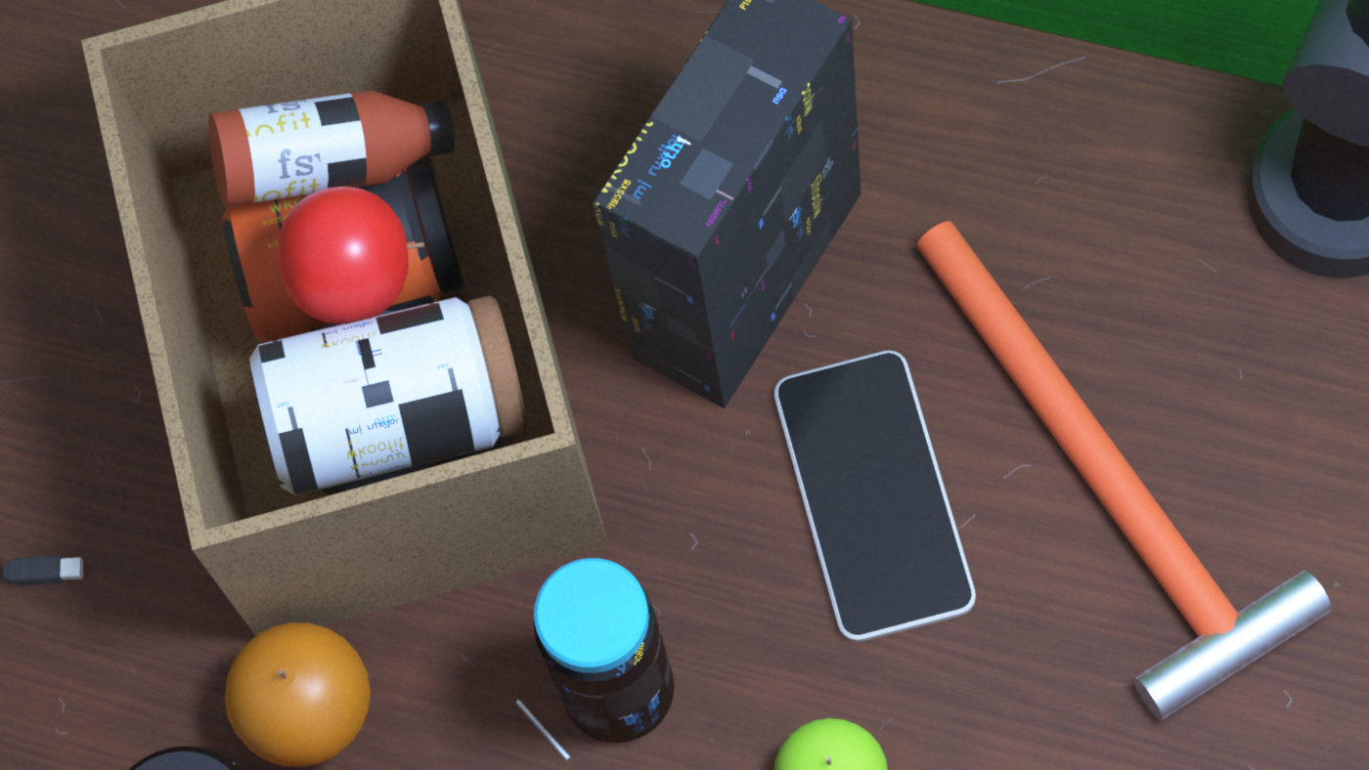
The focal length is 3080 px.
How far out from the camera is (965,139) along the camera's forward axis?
5.848ft

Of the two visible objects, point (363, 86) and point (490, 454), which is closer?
point (490, 454)

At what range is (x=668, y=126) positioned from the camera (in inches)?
61.33

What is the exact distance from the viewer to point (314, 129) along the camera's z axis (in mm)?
1660

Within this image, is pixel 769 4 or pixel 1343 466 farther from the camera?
pixel 1343 466

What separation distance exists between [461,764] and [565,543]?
13.3cm

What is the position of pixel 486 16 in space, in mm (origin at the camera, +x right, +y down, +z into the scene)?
(-118, -220, 1835)

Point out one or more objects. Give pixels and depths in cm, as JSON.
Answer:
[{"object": "jar", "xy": [603, 650], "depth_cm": 153.2}, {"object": "plug", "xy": [42, 570], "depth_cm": 171.8}]

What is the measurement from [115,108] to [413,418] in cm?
24.4

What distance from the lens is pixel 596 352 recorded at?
1753 mm

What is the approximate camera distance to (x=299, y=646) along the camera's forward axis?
1.632 meters

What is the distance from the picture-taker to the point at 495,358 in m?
1.589

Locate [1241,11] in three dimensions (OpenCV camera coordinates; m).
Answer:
(0.375, -0.252, 2.070)

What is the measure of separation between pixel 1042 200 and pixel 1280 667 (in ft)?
0.993

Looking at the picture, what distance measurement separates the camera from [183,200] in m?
1.803

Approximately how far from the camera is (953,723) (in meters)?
1.660

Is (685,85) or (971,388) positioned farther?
(971,388)

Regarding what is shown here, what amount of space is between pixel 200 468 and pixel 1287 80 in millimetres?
592
